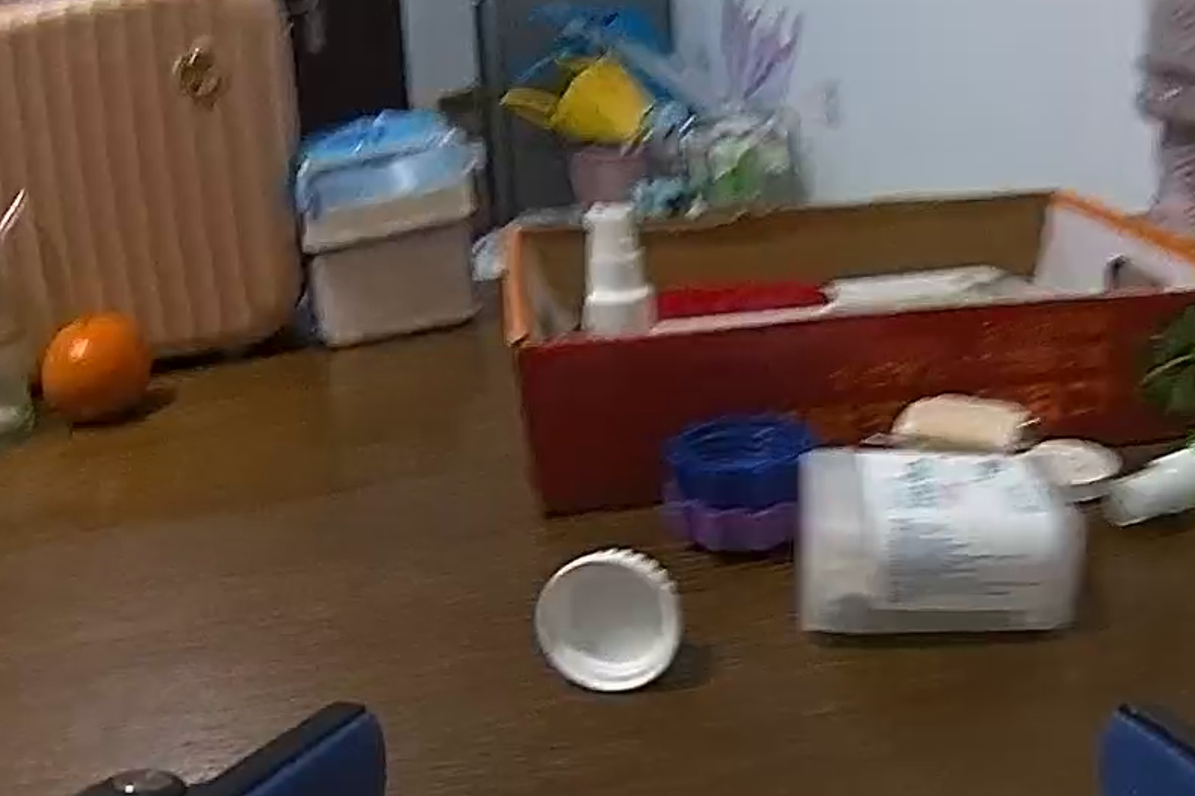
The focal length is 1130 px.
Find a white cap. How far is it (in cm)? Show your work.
Pixel: (608, 618)
Endpoints: (533, 621), (682, 621)
Span in the image = 682 - 533 = 149 px
Physical span ≈ 4.5 cm
Depth = focal length * physical span / span in the image = 1130 * 4.5 / 149 = 34.1 cm
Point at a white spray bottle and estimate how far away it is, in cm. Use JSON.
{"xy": [616, 274], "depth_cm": 50.2}
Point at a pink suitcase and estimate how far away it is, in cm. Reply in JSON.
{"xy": [71, 153], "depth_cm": 56.1}
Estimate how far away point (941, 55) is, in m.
1.71
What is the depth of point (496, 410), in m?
0.55
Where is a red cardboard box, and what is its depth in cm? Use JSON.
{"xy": [888, 350], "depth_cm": 43.9}
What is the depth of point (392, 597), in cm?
38.5
